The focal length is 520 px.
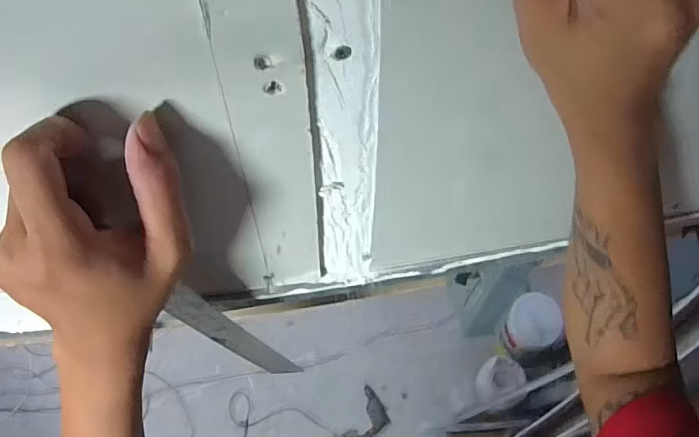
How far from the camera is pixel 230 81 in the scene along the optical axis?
216mm

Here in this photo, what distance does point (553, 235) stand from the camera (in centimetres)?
37.7

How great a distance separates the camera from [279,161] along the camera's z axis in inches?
10.33

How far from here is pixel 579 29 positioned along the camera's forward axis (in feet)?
0.541

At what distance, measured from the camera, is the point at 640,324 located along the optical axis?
11.56 inches

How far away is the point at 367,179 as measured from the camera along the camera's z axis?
298 mm

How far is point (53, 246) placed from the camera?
18.3 cm

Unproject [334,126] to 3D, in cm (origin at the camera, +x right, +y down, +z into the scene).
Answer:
(-0.7, -4.6, 25.8)

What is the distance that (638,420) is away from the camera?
0.930 feet

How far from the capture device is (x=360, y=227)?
333 mm

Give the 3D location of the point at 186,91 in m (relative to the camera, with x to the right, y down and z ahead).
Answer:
(-0.069, -0.056, 0.215)
